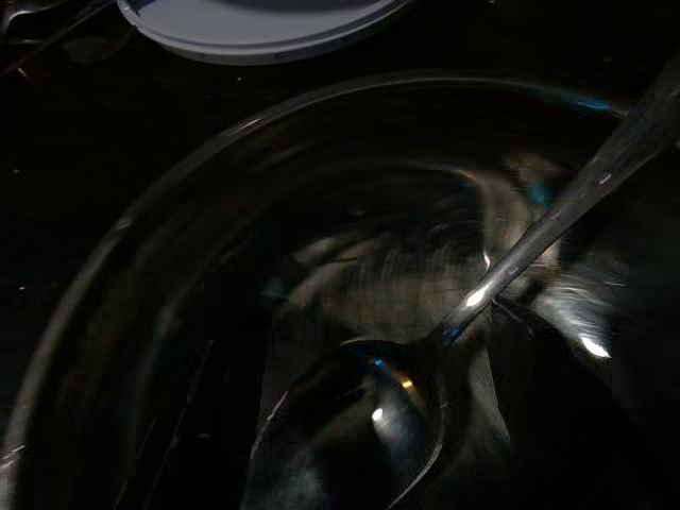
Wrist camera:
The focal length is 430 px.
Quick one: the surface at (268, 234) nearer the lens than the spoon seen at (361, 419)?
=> No.
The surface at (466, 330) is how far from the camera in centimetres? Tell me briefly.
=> Approximately 10.9cm.
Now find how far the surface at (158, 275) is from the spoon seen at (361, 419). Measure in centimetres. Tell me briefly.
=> The distance is about 6.7cm.
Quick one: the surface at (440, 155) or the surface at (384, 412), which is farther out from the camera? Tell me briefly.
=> Looks like the surface at (440, 155).
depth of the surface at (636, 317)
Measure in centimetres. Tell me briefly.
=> It's 11.1cm away.
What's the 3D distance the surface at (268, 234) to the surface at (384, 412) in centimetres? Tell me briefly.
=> Just about 6.3cm.
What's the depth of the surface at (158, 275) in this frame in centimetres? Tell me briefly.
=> Close to 11.8cm.
